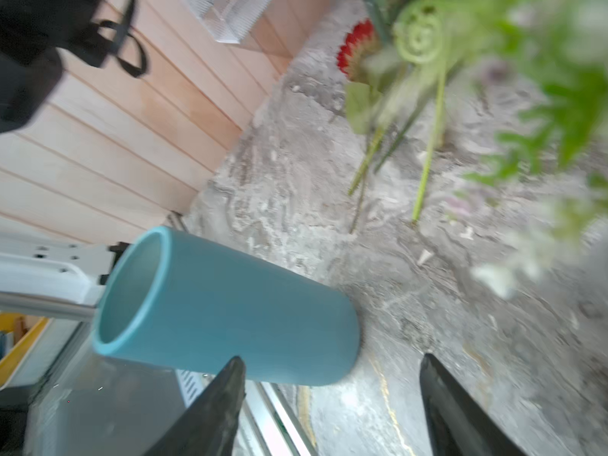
- Along the horizontal axis of the image, is the red bloom @ [354, 52] left or right of the teal vase @ [227, 304]?
- Right.
- Look at the teal vase @ [227, 304]. Is the red bloom @ [354, 52] closer to the camera than that, or farther?
- Farther.
- To bring the teal vase @ [227, 304] over to the red bloom @ [354, 52], does the robot need to move it down or up in the image?
- Up.
